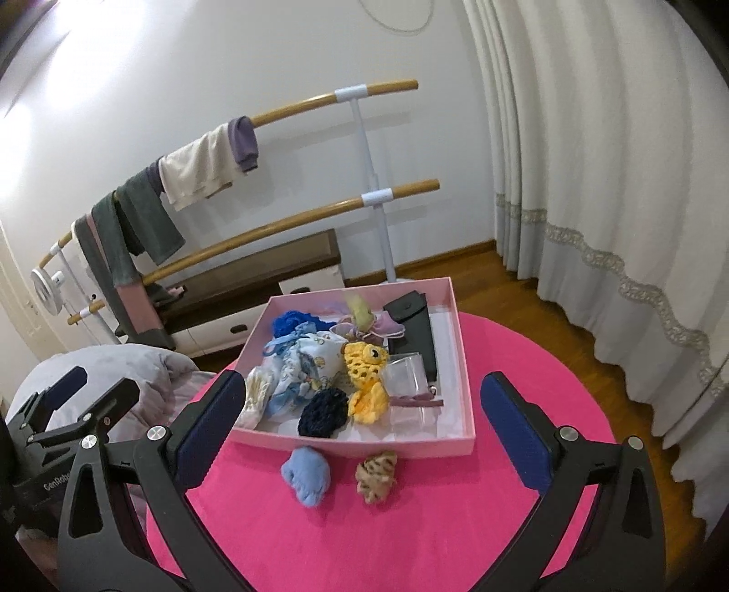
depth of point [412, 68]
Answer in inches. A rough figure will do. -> Depth: 42 inches.
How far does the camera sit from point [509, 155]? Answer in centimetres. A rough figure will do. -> 111 centimetres or so.
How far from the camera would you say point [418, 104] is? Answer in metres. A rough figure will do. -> I'd estimate 1.19 metres.
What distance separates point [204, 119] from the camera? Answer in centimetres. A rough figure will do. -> Point [204, 119] sits about 102 centimetres away.
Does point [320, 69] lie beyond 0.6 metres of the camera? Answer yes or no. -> Yes
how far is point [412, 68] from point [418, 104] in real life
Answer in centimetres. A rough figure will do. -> About 20 centimetres.
